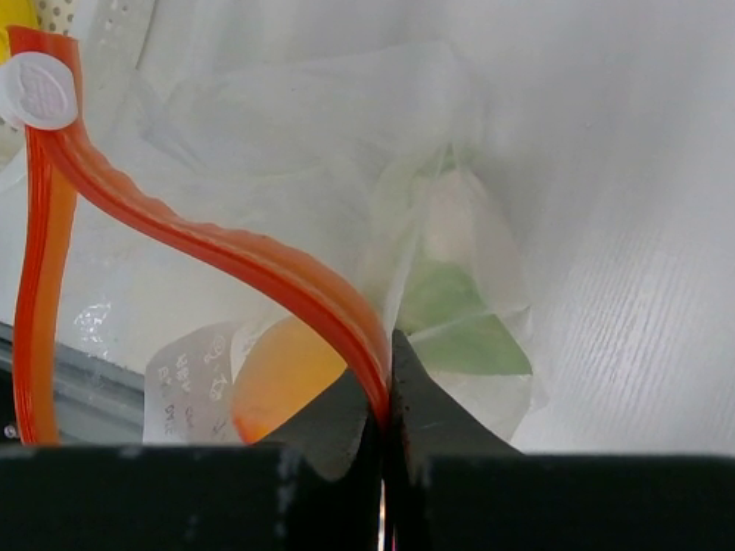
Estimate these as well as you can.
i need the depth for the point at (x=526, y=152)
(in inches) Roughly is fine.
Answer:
13 inches
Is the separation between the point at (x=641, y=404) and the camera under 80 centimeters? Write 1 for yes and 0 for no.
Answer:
1
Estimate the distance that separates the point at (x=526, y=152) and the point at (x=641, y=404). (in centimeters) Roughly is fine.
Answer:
17 centimeters
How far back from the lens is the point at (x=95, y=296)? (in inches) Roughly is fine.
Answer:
17 inches
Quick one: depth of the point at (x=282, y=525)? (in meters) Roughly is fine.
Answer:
0.04 meters
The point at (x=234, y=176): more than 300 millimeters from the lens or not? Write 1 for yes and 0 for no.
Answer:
1
